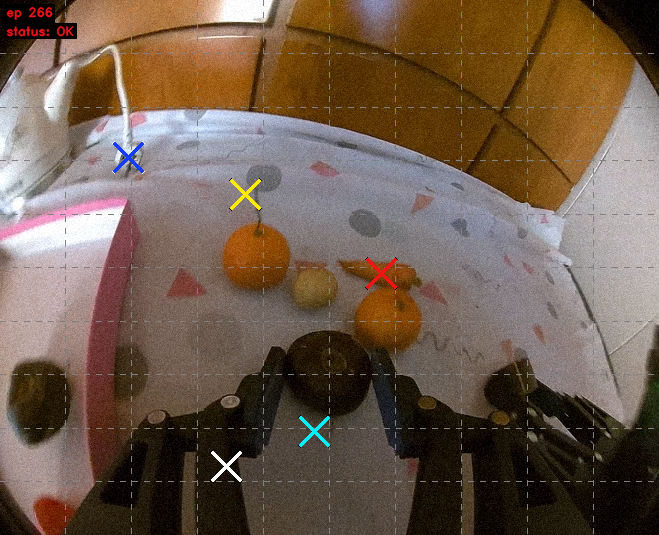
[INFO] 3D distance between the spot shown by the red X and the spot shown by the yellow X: 0.127 meters
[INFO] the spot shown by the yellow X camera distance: 0.193 meters
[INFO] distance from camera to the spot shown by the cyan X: 0.108 meters
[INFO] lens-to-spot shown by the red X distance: 0.176 meters
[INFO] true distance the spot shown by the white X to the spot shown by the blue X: 0.280 meters
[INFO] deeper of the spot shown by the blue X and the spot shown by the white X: the spot shown by the blue X
